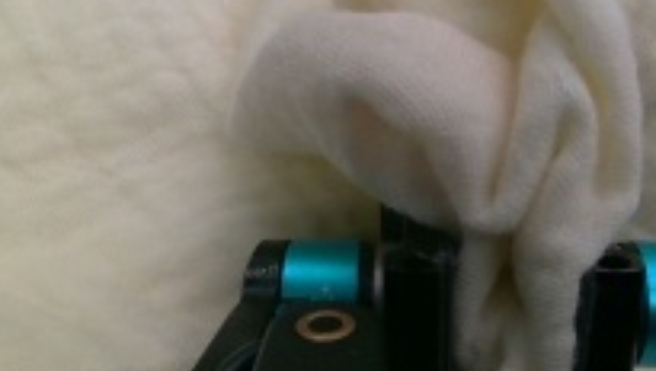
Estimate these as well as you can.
Find the distance between the fabric at (507, 331) and the camera. -> From where the picture was taken, the fabric at (507, 331) is about 8.3 centimeters away.
For this image, determine the depth of the point at (363, 343). -> The z-distance from the camera to the point at (363, 343) is 7.0 centimeters.
Looking at this photo, what's the depth of the point at (388, 260)? -> The camera is separated from the point at (388, 260) by 8.2 centimeters.
Work out how far the point at (91, 327) is from the camera's viewpoint. -> The range from the camera to the point at (91, 327) is 9.7 centimeters.
